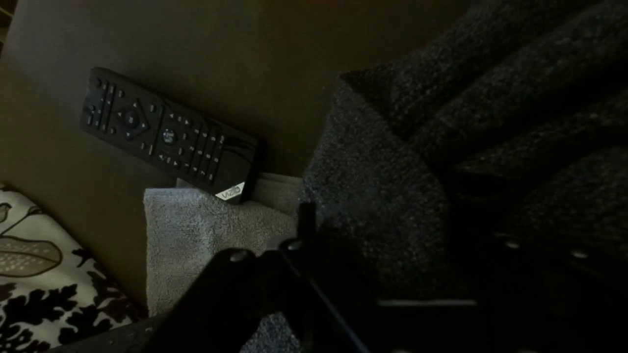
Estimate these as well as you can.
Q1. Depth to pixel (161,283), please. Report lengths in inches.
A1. Approximately 12.8 inches.

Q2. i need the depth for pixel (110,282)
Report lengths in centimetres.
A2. Approximately 35.2 centimetres.

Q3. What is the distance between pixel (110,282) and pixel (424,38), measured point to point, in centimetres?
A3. Approximately 35.5 centimetres.

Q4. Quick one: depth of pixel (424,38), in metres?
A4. Approximately 0.254 metres.

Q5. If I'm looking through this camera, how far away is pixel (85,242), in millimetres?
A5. Approximately 367 millimetres.

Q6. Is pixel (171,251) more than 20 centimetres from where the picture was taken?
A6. Yes.

